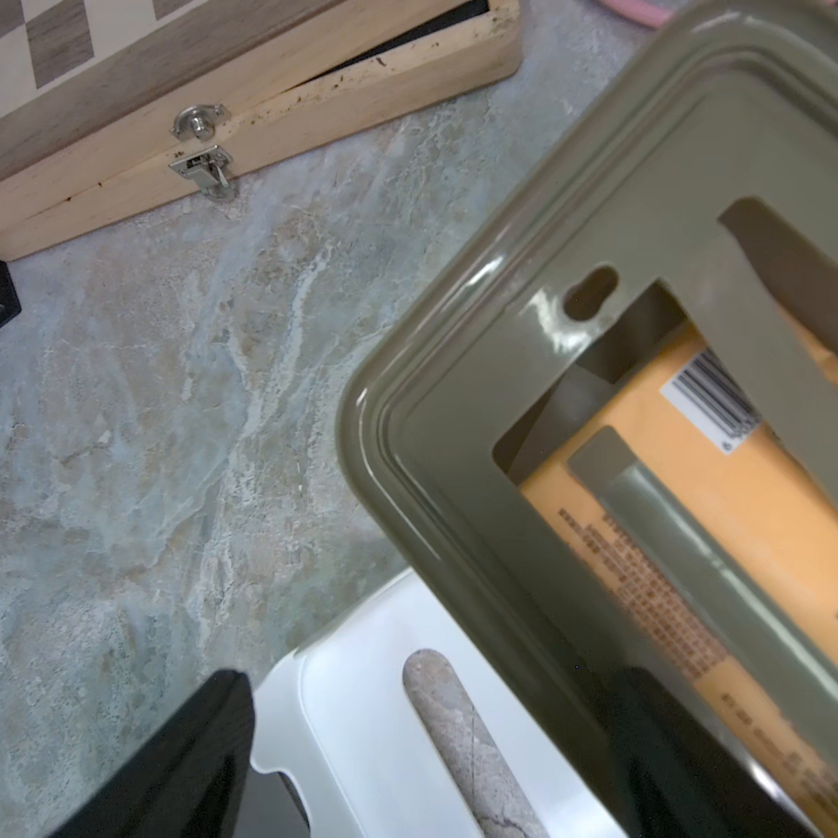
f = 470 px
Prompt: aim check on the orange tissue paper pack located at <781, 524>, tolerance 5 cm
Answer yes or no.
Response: No.

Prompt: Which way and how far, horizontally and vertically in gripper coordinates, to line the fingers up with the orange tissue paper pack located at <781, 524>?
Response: Right by 6.5 cm, up by 3.4 cm.

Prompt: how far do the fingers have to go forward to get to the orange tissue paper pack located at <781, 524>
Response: 0.7 cm.

